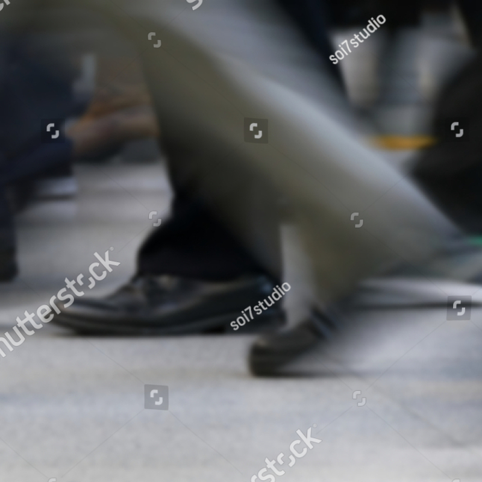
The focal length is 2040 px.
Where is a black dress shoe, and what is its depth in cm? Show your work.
Position in the image: (175, 306)
Opposite edges: (53, 319), (278, 301)
Size in pixels = √((278 - 53)² + (319 - 301)²) = 226 px
Real size ≈ 28.4 cm
Depth = focal length × real size / size in pixels = 2040 × 28.4 / 226 = 256.4 cm
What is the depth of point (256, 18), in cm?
185.5
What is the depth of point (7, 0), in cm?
183.8
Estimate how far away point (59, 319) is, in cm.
256.7
